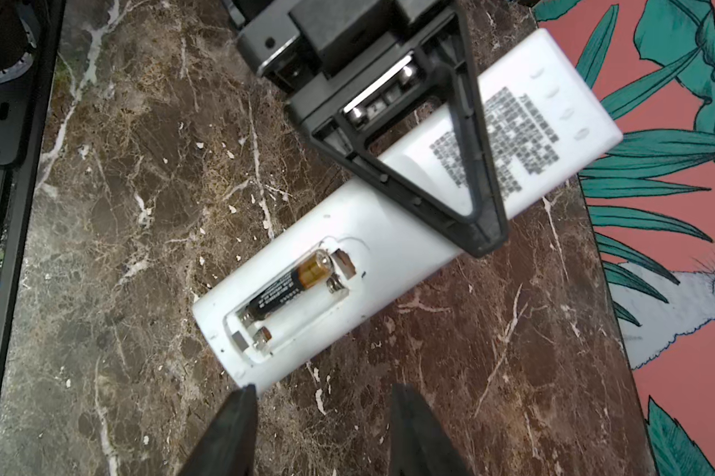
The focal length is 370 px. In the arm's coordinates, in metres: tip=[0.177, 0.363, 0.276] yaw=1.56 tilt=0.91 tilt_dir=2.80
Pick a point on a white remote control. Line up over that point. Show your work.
White remote control: at (374, 247)
Where the gripper would land: (198, 369)
Error right in the image ≈ 0.036 m
Error up in the image ≈ 0.049 m
Image right, in the arm's axes = (cos(yaw), sin(yaw)) = (cos(1.56), sin(1.56)) = (0.011, 1.000)
Image up, in the arm's axes = (-sin(yaw), cos(yaw)) = (-1.000, 0.011)
Move = error right · image right + error up · image up = 0.036 · (0.011, 1.000) + 0.049 · (-1.000, 0.011) = (-0.049, 0.037) m
Target = tip + move = (0.177, 0.363) + (-0.049, 0.037) = (0.128, 0.400) m
Length of the move = √((-0.049)² + 0.037²) = 0.061 m
Lined up before moving (within 0.02 m)? 0.061 ≥ 0.02, so no
